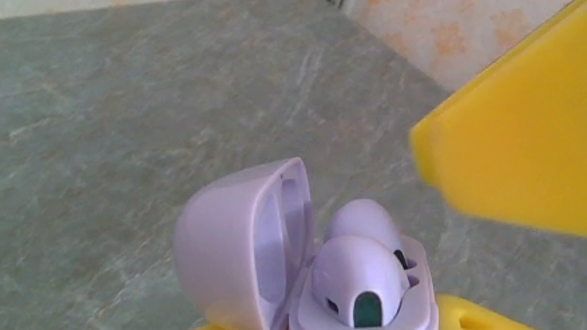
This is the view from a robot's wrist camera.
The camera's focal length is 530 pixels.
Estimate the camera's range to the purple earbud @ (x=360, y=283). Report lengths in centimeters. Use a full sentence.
In camera coordinates, the purple earbud @ (x=360, y=283) has a depth of 6.6 centimeters.
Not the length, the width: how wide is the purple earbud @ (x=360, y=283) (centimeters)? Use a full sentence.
From the image, the width of the purple earbud @ (x=360, y=283) is estimated at 1.3 centimeters.
